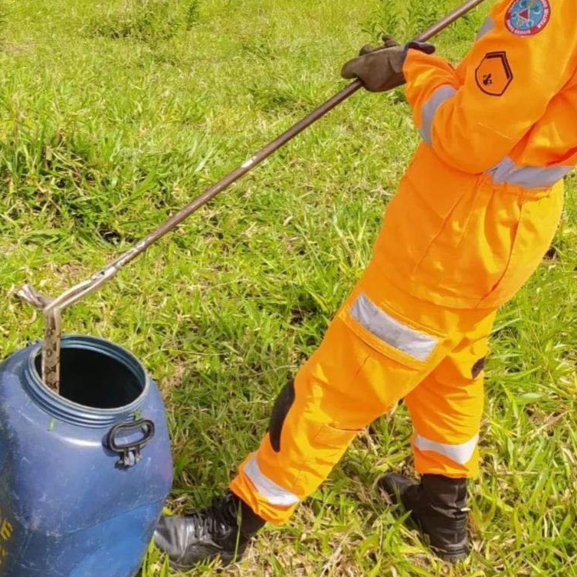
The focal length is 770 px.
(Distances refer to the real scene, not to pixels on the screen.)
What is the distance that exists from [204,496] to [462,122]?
58.2 inches

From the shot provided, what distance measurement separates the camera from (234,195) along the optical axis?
3950mm

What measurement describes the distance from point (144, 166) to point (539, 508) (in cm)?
235

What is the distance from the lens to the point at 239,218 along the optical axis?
150 inches

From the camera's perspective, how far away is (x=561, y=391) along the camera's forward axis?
313 cm

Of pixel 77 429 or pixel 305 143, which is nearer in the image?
pixel 77 429

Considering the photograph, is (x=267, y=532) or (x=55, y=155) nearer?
(x=267, y=532)

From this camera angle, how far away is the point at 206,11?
808 cm

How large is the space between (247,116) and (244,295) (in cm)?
195

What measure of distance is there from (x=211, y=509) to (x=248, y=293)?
50.9 inches

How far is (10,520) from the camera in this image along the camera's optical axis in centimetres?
168

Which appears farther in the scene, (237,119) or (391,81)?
(237,119)

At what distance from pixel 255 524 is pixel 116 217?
182 centimetres

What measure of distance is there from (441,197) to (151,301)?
5.67 feet

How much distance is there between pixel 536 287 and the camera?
3.66 meters

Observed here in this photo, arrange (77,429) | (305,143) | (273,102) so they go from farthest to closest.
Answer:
(273,102) → (305,143) → (77,429)

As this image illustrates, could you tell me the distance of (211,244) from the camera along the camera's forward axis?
3683 millimetres

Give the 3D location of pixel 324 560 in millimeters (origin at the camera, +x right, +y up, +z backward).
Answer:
(111, -843, -2382)

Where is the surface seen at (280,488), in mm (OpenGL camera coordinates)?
(-21, -557, -2141)

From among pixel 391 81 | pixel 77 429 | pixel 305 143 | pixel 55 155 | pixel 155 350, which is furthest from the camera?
pixel 305 143

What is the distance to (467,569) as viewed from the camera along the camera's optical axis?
8.13 ft

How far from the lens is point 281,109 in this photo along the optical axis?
5336 mm

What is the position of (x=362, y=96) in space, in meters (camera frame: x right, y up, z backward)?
(0.54, 1.39, -5.59)
